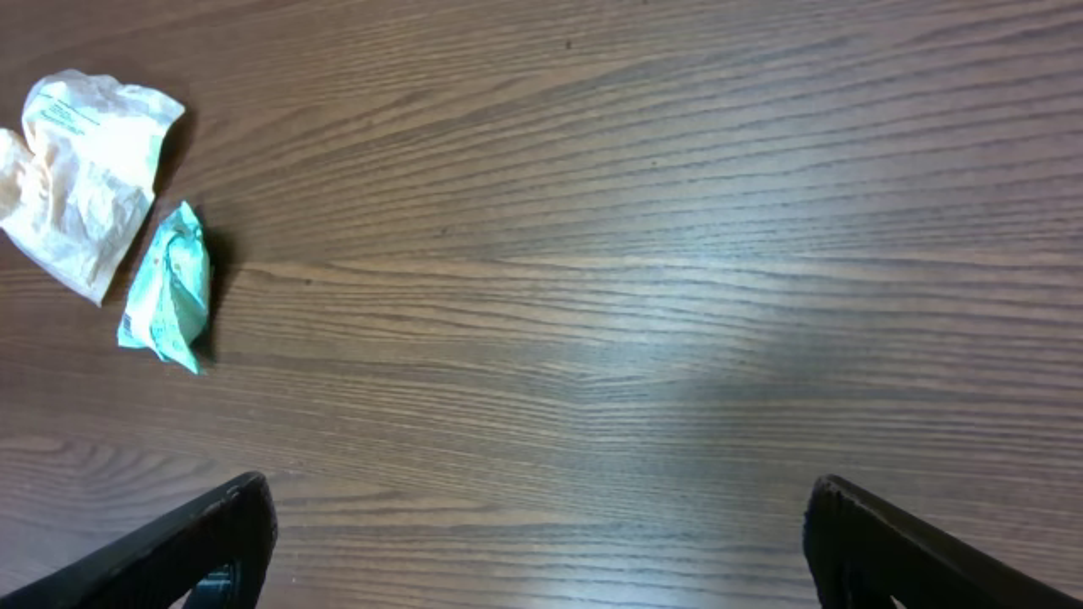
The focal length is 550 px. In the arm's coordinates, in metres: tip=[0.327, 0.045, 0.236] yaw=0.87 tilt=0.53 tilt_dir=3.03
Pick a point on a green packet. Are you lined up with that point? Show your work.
Green packet: pixel (163, 320)
Where the gripper would land: (666, 362)
Offset right in the picture ~ -0.371 m
Offset up in the picture ~ 0.021 m
Picture right, in the arm's axes = (cos(yaw), sin(yaw)) = (cos(0.87), sin(0.87)) = (0.645, 0.764)
Picture up, in the arm's axes = (-sin(yaw), cos(yaw)) = (-0.764, 0.645)
Move = offset right * picture right + offset up * picture up = -0.371 * (0.645, 0.764) + 0.021 * (-0.764, 0.645) = (-0.255, -0.270) m
New position = tip + move = (0.327, 0.045) + (-0.255, -0.270) = (0.072, -0.225) m
Distance to move = sqrt((-0.255)**2 + (-0.270)**2) = 0.371 m
Lined up (within 0.02 m)? 0.371 >= 0.02, so no
